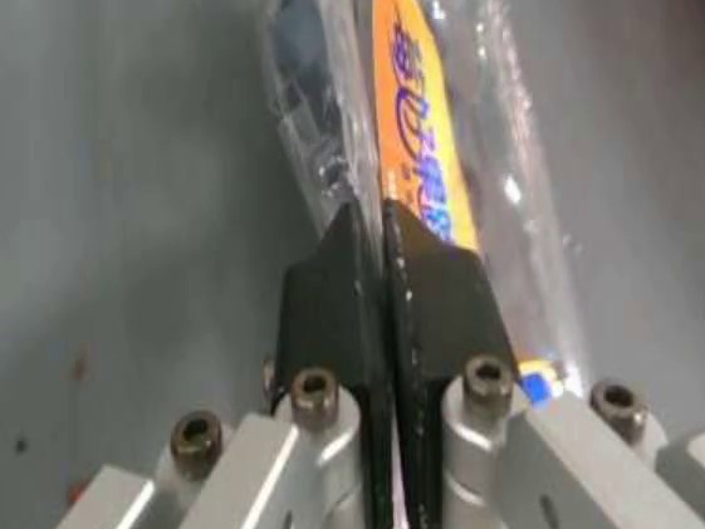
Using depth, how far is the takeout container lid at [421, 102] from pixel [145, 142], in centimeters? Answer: About 7.0 centimeters apart.
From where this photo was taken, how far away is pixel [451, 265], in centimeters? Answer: Close to 11.6 centimeters.
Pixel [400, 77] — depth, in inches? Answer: That's 5.7 inches.
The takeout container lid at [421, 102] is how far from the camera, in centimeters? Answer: 14.8 centimeters, roughly.
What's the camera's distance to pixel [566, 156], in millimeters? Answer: 237 millimeters.
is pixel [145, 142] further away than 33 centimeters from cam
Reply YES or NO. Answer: NO
